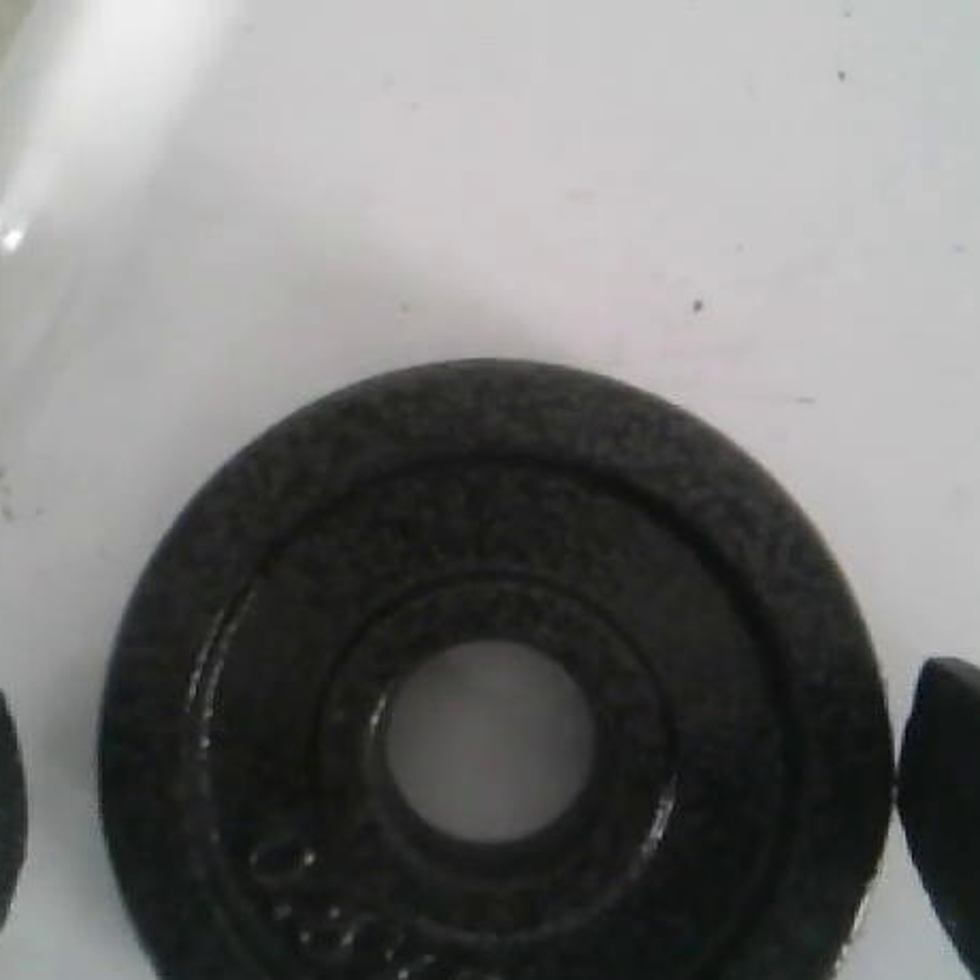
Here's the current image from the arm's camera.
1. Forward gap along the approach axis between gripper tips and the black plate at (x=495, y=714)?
The black plate at (x=495, y=714) is 1.1 cm ahead.
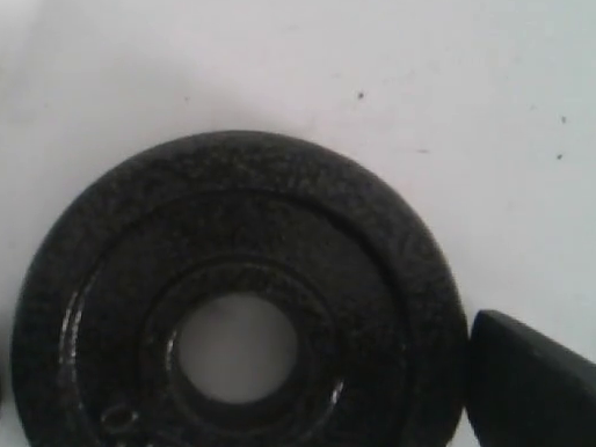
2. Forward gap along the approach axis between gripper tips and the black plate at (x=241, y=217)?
The black plate at (x=241, y=217) is 0.5 cm ahead.
